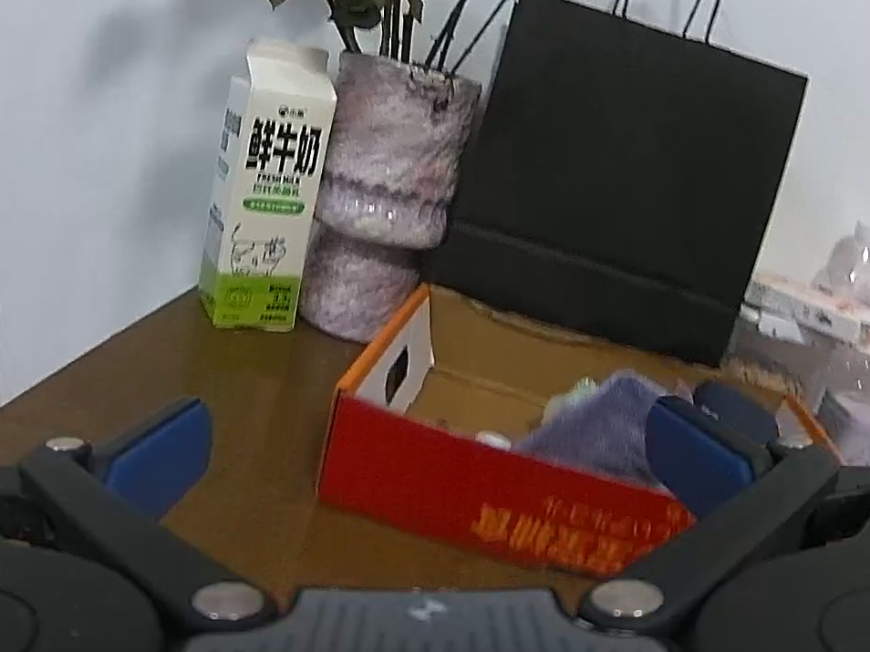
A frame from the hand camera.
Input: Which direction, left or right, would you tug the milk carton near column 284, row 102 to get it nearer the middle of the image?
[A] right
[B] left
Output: [A] right
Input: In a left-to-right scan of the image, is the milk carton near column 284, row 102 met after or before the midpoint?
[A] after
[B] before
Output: [B] before
